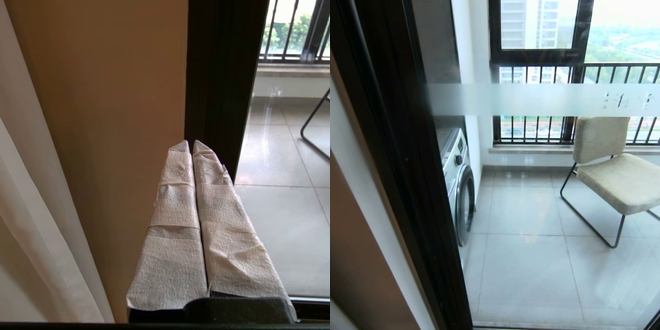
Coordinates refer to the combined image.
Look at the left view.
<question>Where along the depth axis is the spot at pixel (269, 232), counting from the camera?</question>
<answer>Roughly 51.3 inches.</answer>
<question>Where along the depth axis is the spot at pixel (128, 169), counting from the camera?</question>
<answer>Roughly 17.2 inches.</answer>
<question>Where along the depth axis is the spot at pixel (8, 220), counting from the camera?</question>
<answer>Roughly 13.3 inches.</answer>
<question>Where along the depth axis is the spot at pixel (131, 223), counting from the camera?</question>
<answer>Roughly 20.4 inches.</answer>
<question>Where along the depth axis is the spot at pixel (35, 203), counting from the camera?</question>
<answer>Roughly 14.0 inches.</answer>
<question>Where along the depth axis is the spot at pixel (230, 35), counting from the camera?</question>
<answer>Roughly 17.5 inches.</answer>
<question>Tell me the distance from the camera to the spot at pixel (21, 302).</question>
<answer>Somewhere near 17.1 inches.</answer>
